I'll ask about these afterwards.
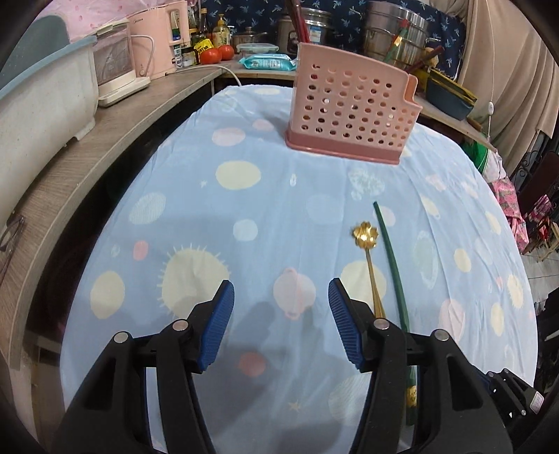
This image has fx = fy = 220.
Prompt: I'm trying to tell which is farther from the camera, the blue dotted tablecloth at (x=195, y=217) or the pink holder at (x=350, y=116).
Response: pink holder

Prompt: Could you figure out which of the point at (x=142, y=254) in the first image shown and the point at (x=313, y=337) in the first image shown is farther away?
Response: point at (x=142, y=254) in the first image shown

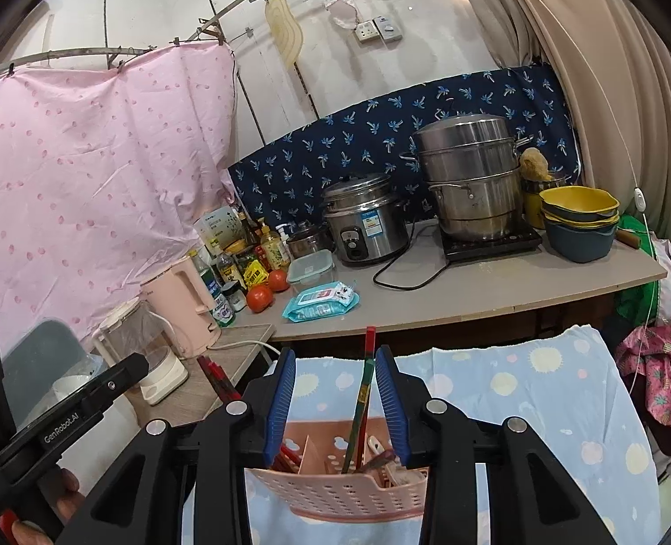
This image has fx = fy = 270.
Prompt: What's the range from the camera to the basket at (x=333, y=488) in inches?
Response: 7.5

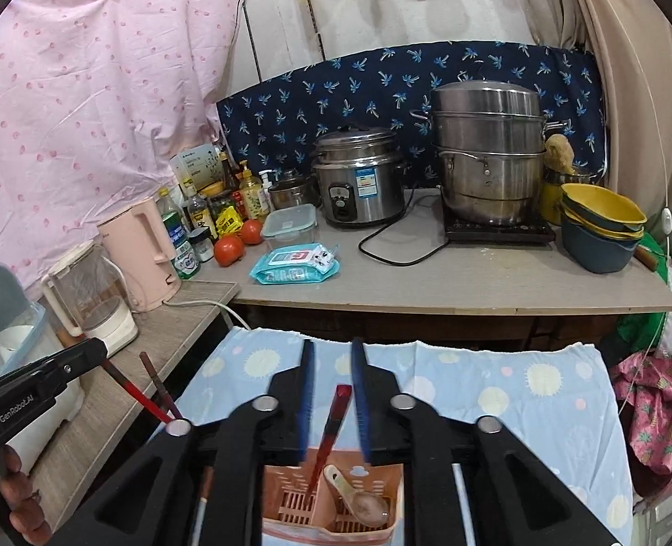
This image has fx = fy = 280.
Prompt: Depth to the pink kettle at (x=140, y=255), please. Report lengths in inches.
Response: 20.7

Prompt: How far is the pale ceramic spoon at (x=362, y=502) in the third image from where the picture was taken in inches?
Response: 8.1

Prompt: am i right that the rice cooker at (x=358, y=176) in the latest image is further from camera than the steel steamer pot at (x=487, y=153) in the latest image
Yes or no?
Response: yes

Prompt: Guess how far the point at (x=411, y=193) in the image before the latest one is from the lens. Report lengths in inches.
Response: 39.7

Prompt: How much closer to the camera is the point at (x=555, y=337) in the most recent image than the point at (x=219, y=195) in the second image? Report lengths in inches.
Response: 22.8

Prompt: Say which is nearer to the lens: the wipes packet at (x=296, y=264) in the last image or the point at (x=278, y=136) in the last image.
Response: wipes packet at (x=296, y=264) in the last image

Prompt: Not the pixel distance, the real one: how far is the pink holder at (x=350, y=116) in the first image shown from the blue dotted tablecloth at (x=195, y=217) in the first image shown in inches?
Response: 8.8

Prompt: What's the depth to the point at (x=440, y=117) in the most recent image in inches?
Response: 21.1

